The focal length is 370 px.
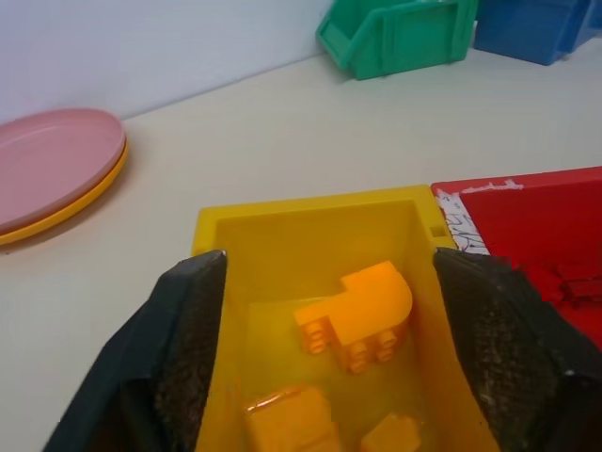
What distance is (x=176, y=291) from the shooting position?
74 millimetres

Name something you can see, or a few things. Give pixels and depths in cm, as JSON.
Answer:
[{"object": "block", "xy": [362, 314], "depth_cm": 19.8}]

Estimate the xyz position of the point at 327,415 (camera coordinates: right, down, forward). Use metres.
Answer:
(0.013, 0.087, 0.171)

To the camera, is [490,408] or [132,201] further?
[132,201]

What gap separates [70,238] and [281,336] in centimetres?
22.4

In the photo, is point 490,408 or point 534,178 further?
point 534,178

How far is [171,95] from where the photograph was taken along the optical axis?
1.672 feet

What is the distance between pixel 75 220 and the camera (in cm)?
34.4

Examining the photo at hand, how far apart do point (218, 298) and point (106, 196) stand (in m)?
0.322

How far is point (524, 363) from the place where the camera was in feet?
0.209

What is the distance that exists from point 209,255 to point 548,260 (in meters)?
0.221

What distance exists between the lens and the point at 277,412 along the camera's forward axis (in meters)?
0.173

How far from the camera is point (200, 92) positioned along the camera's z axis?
1.729 ft

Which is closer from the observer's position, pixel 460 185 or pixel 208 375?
pixel 208 375

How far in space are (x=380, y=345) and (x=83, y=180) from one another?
31.7cm

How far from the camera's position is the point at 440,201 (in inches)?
7.53

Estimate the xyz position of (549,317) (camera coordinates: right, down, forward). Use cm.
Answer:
(4.4, 1.6, 6.5)

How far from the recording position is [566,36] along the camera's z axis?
1.486 feet
